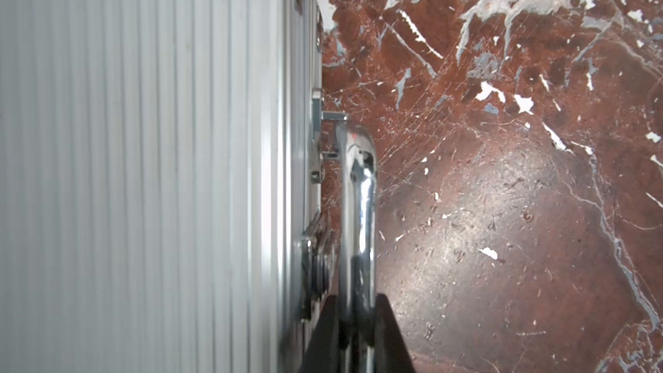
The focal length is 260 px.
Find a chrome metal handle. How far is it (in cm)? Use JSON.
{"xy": [356, 151], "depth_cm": 8.2}
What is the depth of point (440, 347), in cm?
15.3
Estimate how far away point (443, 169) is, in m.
0.150
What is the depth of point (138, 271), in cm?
7.0
